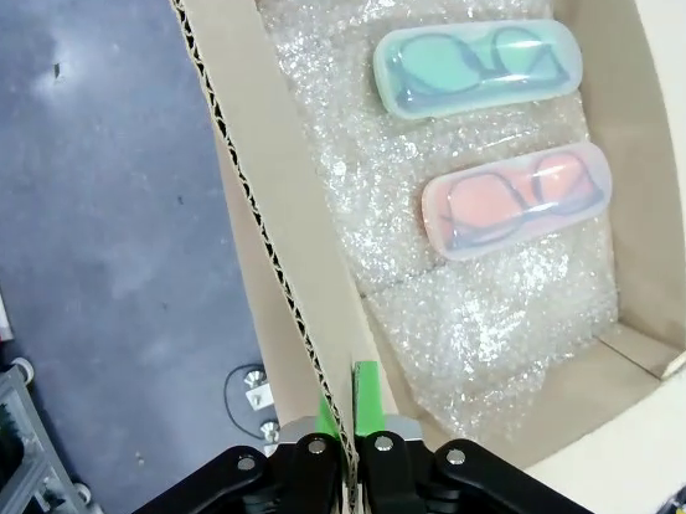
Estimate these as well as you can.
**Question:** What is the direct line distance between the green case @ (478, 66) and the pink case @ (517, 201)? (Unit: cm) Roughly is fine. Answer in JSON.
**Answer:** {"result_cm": 11}

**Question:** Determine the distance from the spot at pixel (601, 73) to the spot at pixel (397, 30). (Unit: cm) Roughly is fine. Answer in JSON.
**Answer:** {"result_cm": 19}

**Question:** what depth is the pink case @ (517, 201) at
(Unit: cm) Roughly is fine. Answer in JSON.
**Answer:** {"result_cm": 35}

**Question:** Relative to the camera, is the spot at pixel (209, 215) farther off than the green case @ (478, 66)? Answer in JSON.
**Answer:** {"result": true}

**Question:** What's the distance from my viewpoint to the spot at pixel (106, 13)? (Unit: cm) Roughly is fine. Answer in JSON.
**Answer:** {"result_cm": 100}

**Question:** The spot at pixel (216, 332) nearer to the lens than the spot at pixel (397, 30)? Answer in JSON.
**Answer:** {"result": false}

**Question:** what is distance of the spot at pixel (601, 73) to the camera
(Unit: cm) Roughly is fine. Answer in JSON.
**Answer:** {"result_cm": 34}

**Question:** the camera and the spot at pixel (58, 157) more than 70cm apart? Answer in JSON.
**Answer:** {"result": true}

